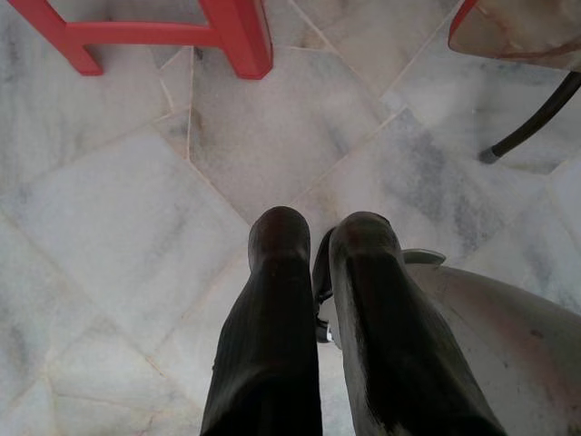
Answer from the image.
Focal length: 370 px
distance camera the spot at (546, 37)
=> ~32.6cm
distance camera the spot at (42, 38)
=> ~63.3cm
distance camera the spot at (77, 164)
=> ~63.8cm
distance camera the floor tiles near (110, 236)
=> ~63.9cm
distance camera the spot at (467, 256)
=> ~64.2cm
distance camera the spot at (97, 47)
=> ~62.9cm
